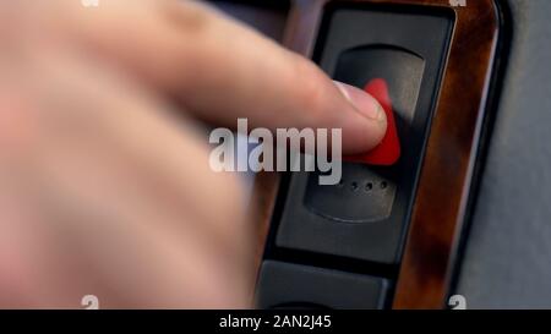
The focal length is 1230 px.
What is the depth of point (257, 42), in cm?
19.8
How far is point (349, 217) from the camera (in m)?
0.234
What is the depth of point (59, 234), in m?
0.163
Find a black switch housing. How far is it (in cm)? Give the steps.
Location: (364, 186)
Edges: (339, 255), (403, 7)
Span in the image = √((403 - 339)² + (255 - 7)²) = 256 px
Real span ≈ 4.9 cm
Distance = focal length · real span / span in the image = 1230 · 4.9 / 256 = 23.5 cm
